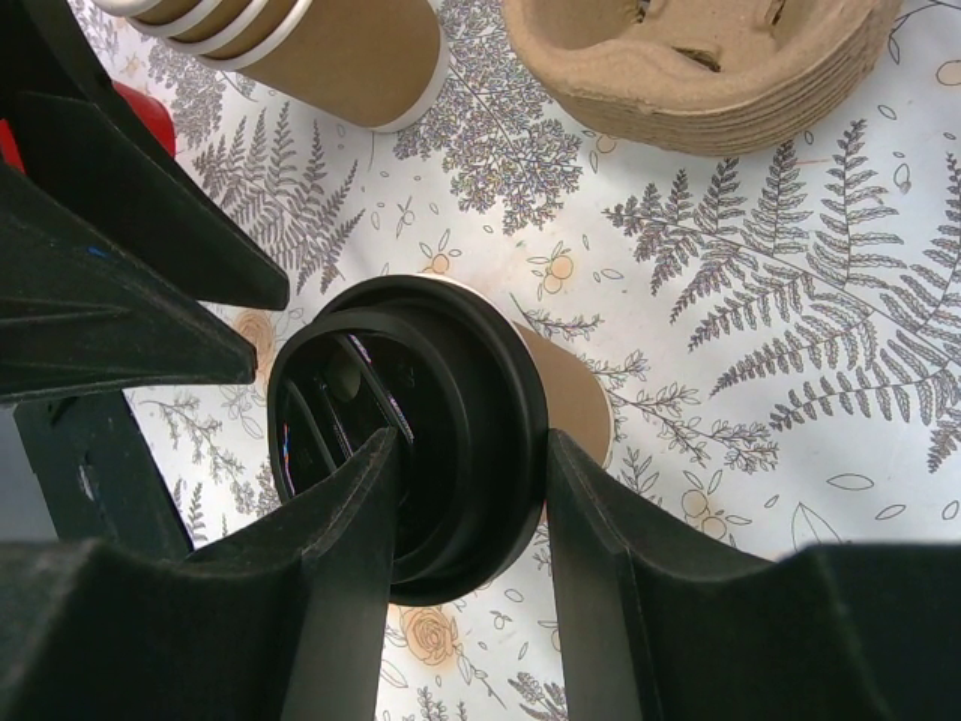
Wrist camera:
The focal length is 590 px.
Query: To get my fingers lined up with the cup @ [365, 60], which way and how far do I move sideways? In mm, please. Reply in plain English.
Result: The sideways correction needed to align the end effector with the cup @ [365, 60] is 47mm to the left.
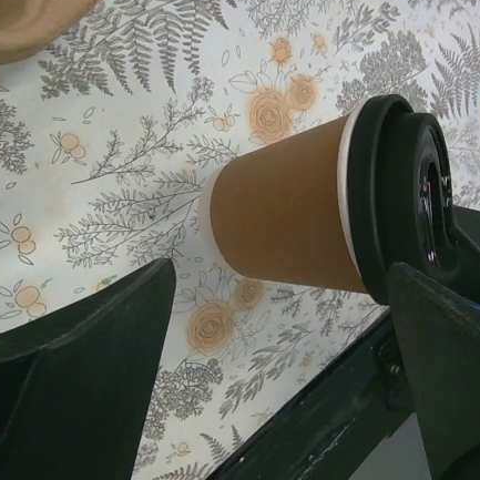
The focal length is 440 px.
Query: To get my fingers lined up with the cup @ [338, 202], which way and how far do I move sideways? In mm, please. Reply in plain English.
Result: The sideways correction needed to align the end effector with the cup @ [338, 202] is 21mm to the right.
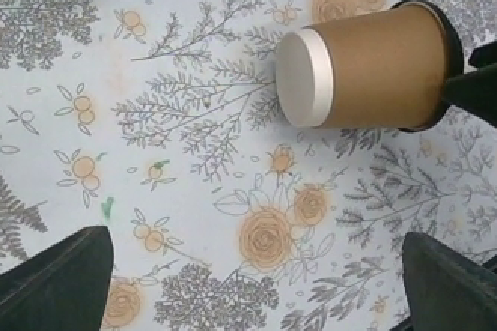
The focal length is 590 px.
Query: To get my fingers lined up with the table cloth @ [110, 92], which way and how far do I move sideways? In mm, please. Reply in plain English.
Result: The sideways correction needed to align the end effector with the table cloth @ [110, 92] is 89mm to the left.
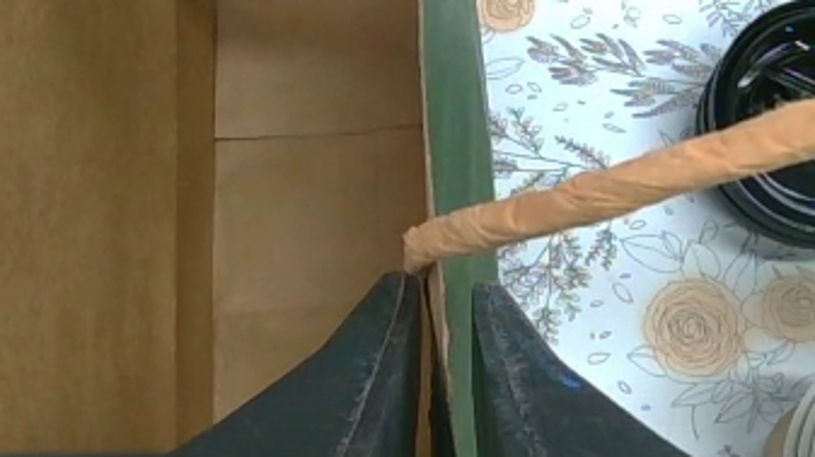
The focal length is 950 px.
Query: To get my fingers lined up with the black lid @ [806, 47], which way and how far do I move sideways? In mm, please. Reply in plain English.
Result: The sideways correction needed to align the end effector with the black lid @ [806, 47] is 134mm to the right.
